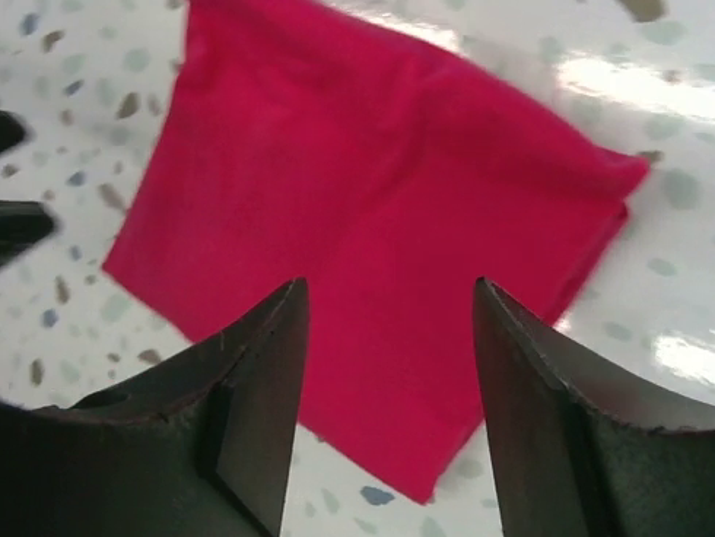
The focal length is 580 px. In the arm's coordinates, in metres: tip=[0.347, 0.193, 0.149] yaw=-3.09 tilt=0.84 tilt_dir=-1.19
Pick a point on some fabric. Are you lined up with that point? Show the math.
Fabric: pixel (339, 153)
Spot straight below the gripper: (477, 242)
Gap right in the image ≈ -0.063 m
Gap up in the image ≈ 0.039 m
Image right, in the arm's axes = (cos(yaw), sin(yaw)) = (cos(-3.09), sin(-3.09)) = (-0.999, -0.052)
Image up, in the arm's axes = (-sin(yaw), cos(yaw)) = (0.052, -0.999)
Move = gap right × image right + gap up × image up = -0.063 × (-0.999, -0.052) + 0.039 × (0.052, -0.999) = (0.065, -0.036) m
Target = tip + move = (0.347, 0.193) + (0.065, -0.036) = (0.412, 0.157) m
Distance to move = √(0.065² + (-0.036)²) = 0.074 m
Lined up (within 0.02 m)? 0.074 ≥ 0.02, so no
